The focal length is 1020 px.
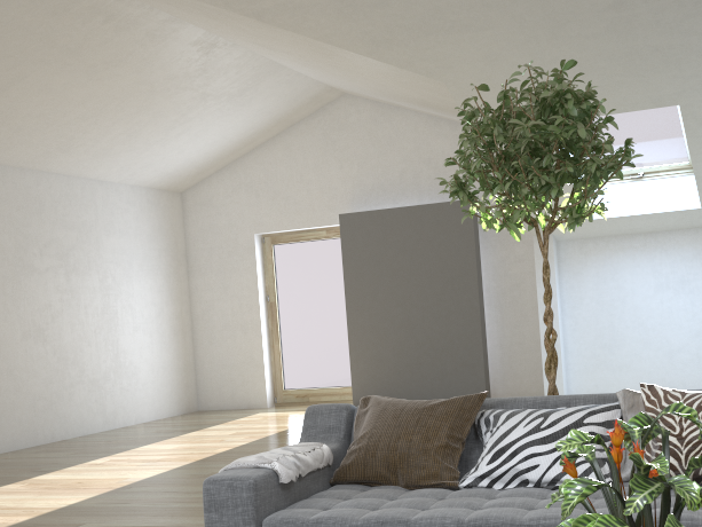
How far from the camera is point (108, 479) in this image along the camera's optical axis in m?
7.35

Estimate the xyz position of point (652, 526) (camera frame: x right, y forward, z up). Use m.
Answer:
(0.59, 1.94, -0.51)

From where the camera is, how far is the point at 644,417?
2.13m

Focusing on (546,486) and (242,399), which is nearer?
(546,486)

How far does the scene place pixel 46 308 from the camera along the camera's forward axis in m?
10.5

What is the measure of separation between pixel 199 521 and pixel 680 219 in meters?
6.06

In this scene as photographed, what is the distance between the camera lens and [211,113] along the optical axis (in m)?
11.1

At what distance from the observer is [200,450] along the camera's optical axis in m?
8.64

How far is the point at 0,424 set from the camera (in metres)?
9.71

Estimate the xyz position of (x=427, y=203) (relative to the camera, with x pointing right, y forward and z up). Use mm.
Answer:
(888, 11766, 689)

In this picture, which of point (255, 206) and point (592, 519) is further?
point (255, 206)

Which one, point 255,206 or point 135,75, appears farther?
point 255,206

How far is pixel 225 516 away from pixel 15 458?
21.1 ft

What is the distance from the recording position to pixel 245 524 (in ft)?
10.8

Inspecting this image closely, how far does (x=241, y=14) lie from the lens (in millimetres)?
7273

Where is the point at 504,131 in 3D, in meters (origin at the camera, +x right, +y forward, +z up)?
(0.62, 4.12, 0.53)

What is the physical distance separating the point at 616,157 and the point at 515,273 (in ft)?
24.5

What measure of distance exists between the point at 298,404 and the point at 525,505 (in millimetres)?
9575

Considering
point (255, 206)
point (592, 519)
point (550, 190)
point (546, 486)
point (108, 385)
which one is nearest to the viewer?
point (592, 519)

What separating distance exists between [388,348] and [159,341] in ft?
9.22

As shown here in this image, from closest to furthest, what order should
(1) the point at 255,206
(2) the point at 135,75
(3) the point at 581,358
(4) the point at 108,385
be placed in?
1. (2) the point at 135,75
2. (3) the point at 581,358
3. (4) the point at 108,385
4. (1) the point at 255,206

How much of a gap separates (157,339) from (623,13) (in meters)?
7.24

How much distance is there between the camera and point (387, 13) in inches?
280
